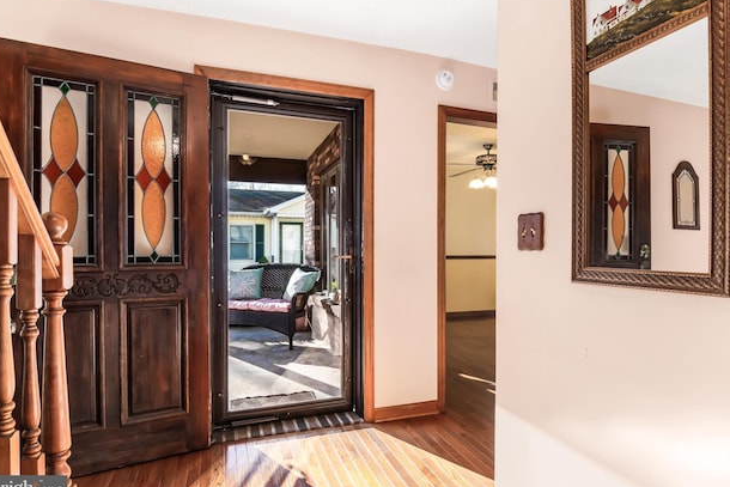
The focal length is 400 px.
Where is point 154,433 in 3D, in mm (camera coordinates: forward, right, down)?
(2142, -1133, 1026)

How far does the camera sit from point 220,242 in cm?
248

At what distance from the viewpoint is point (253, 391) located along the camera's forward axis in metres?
3.00

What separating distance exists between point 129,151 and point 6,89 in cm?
54

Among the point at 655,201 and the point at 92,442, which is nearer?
the point at 655,201

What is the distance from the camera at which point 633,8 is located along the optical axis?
3.61 feet

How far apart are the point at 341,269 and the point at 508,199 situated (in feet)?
5.07

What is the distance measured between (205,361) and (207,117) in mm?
1395

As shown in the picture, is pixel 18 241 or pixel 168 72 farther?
pixel 168 72

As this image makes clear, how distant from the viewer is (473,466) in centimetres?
213

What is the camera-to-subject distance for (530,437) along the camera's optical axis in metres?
1.46

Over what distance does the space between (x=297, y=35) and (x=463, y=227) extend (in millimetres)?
4422

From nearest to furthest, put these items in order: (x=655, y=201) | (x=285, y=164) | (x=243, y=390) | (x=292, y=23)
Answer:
(x=655, y=201)
(x=292, y=23)
(x=243, y=390)
(x=285, y=164)

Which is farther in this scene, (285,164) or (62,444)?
(285,164)

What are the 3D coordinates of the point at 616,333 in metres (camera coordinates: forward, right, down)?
(1.14, 0.73, 0.26)

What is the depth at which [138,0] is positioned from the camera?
218 cm

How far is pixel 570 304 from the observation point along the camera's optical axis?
4.26 ft

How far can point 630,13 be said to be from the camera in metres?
1.11

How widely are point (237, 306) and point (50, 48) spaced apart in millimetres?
2766

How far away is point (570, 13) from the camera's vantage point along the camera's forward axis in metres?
1.31

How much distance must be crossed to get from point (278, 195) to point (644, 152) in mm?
3646

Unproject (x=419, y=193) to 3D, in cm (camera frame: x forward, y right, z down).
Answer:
(280, 38, -35)

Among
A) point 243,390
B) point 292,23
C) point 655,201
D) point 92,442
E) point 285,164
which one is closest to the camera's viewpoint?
point 655,201
